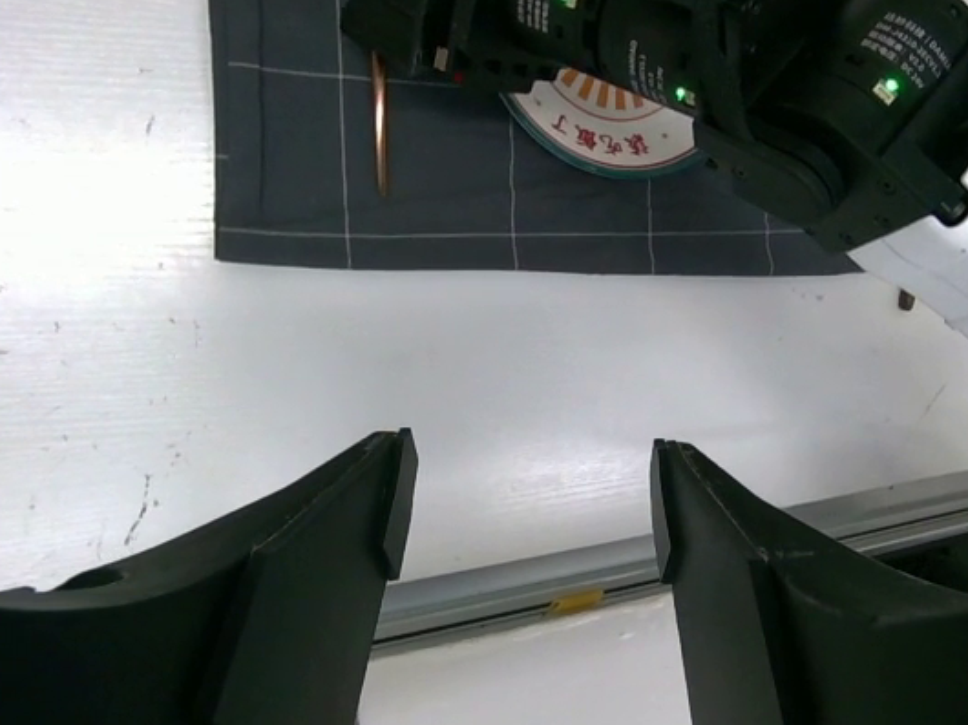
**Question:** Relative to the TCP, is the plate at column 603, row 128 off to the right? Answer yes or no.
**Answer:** yes

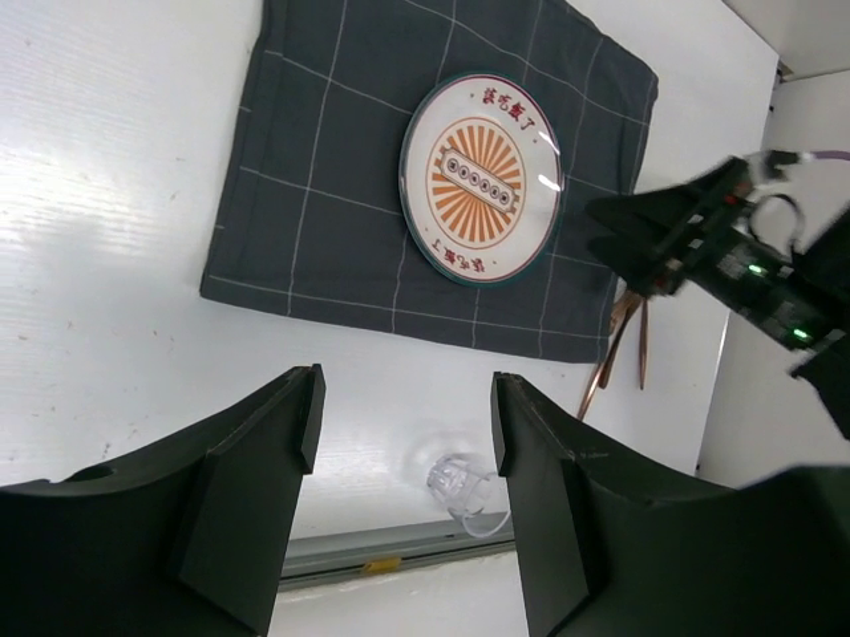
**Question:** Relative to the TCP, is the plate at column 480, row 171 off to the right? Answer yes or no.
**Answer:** yes

